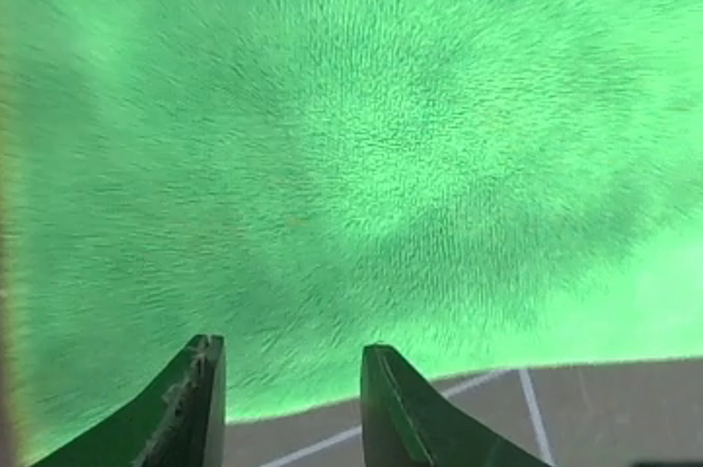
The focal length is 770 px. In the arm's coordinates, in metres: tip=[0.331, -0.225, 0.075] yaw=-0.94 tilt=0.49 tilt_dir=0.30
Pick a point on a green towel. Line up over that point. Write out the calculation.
Green towel: at (470, 80)
Spot straight below the gripper: (262, 264)
Error right in the image ≈ 0.050 m
Error up in the image ≈ 0.044 m
Image right, in the arm's axes = (cos(yaw), sin(yaw)) = (cos(-0.94), sin(-0.94)) = (0.590, -0.808)
Image up, in the arm's axes = (-sin(yaw), cos(yaw)) = (0.808, 0.590)
Move = error right * image right + error up * image up = 0.050 * (0.590, -0.808) + 0.044 * (0.808, 0.590) = (0.065, -0.014) m
New position = tip + move = (0.331, -0.225) + (0.065, -0.014) = (0.396, -0.239) m
Distance to move = sqrt(0.065^2 + (-0.014)^2) = 0.066 m
Already lined up (within 0.02 m)? 0.066 >= 0.02, so no
